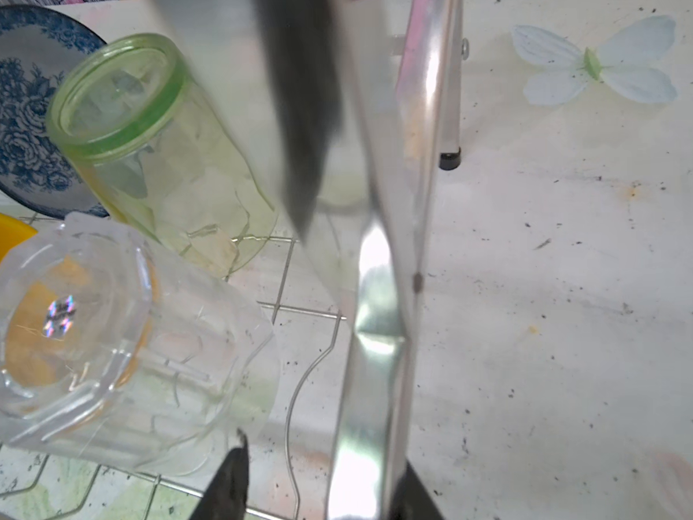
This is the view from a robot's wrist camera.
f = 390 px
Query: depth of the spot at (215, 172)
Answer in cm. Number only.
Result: 16.6
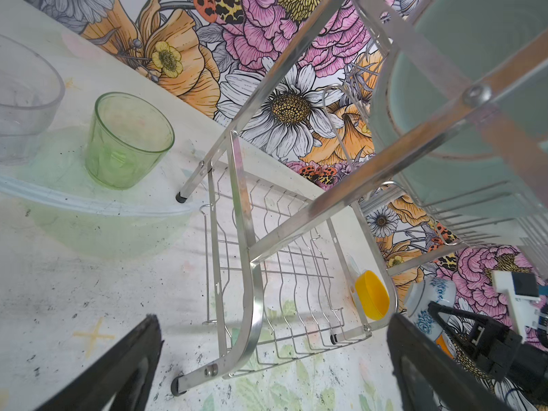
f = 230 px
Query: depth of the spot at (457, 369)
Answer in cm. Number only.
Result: 6.6
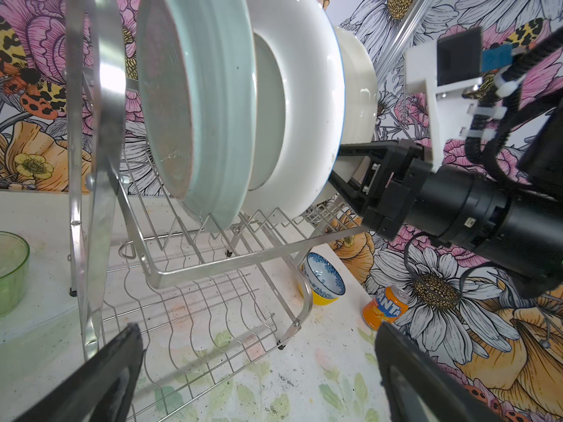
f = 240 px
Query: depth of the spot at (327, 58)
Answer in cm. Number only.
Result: 15.8
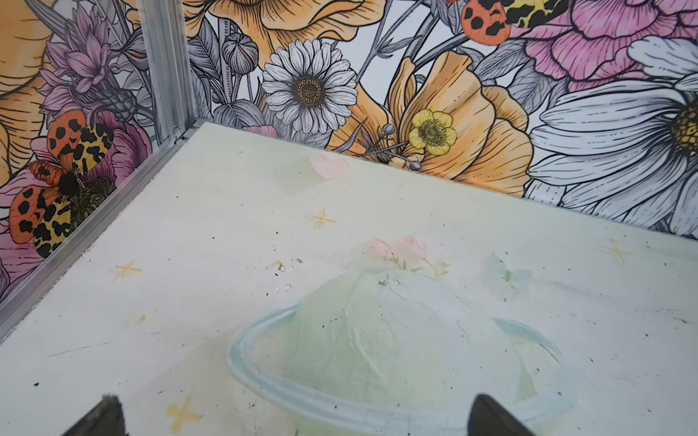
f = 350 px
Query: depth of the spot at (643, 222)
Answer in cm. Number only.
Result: 50.5
